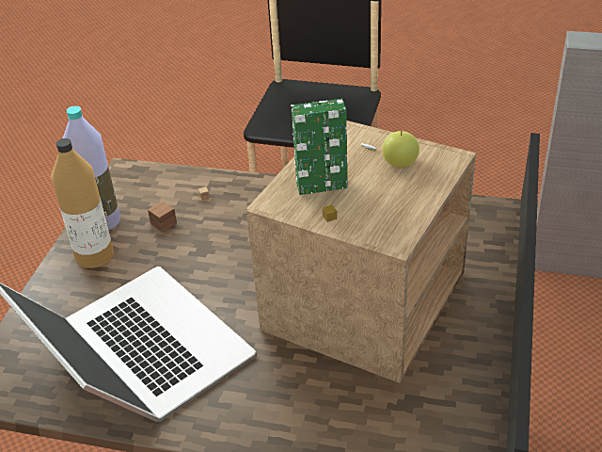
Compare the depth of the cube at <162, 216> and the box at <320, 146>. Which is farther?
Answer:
The cube
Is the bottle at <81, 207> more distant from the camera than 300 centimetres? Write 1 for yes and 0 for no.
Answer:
0
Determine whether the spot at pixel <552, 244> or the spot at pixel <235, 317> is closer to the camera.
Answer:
The spot at pixel <235, 317>
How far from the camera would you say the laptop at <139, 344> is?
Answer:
170 centimetres
